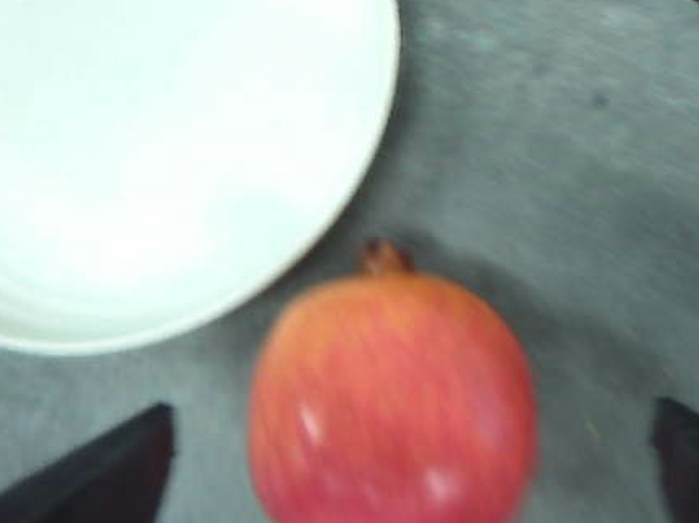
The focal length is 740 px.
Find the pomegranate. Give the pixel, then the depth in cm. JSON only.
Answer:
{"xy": [393, 422], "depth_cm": 16.3}

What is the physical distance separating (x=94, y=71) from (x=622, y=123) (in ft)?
0.635

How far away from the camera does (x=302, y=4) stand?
27.8 cm

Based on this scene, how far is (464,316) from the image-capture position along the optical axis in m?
0.179

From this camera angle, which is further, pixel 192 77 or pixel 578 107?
pixel 192 77

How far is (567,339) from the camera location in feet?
0.757

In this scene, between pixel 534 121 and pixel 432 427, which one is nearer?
pixel 432 427

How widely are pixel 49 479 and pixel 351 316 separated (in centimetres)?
8.8

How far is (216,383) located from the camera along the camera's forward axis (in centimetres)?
24.9

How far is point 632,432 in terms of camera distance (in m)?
0.221

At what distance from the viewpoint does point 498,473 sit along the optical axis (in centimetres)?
16.8

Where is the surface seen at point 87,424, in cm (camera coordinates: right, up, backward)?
(-8.5, -5.3, -25.4)

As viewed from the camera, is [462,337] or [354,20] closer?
[462,337]

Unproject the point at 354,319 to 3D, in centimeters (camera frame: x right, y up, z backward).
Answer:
(0.1, -1.4, -17.7)

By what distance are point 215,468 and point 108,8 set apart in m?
0.177

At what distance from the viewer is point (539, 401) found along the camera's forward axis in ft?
0.747

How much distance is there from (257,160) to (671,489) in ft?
0.612

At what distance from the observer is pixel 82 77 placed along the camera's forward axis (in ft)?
0.938

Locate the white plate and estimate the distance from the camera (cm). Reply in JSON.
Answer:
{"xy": [125, 87], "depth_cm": 28.2}
